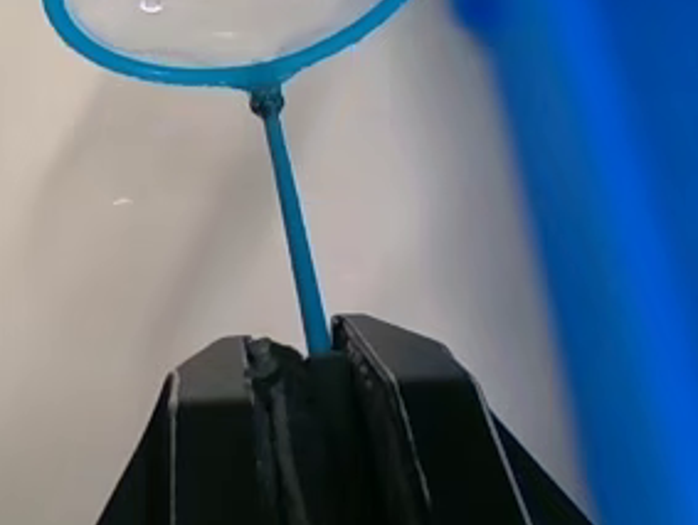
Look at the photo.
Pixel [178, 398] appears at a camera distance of 7.2 cm.
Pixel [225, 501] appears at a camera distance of 6.3 cm.
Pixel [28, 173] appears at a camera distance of 29.4 cm.
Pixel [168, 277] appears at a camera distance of 28.0 cm.
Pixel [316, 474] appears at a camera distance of 7.0 cm.
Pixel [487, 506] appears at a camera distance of 6.5 cm.
